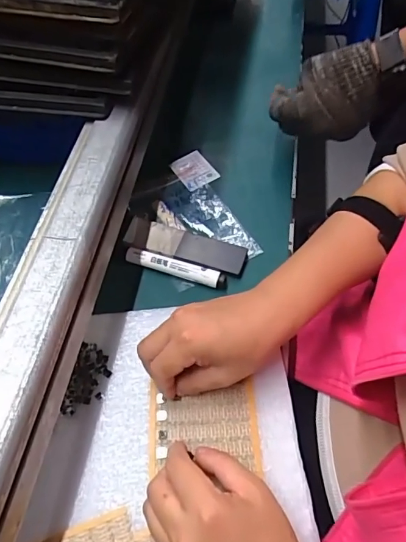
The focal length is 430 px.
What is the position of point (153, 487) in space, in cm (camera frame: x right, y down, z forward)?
(-3.3, 14.4, 29.8)

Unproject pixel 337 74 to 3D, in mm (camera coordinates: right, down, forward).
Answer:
(203, -297, 645)

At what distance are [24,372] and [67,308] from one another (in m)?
0.053

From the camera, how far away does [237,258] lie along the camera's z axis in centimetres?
44.8

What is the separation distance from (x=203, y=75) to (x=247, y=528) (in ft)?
1.863

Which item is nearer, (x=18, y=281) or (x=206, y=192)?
(x=18, y=281)

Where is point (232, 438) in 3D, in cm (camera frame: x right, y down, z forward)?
(2.3, 13.1, 35.2)

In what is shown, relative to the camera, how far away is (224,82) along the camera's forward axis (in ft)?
2.119

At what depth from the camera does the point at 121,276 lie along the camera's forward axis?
0.438m

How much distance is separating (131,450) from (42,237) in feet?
0.597

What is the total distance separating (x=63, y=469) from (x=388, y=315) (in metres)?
0.266

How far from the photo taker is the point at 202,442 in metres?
0.350

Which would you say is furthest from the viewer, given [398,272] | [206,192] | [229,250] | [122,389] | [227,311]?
[206,192]

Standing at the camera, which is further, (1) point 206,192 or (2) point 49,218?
(1) point 206,192

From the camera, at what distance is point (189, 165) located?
20.71 inches

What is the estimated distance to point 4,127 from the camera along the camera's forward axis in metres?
0.479

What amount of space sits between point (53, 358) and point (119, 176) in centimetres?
17.3

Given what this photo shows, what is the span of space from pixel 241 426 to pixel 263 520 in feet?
0.273

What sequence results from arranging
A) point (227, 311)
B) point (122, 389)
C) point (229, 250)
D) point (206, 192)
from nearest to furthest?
point (227, 311), point (122, 389), point (229, 250), point (206, 192)

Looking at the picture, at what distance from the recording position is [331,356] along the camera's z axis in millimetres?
415

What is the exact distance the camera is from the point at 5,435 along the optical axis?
9.96 inches

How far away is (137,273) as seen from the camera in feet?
1.465
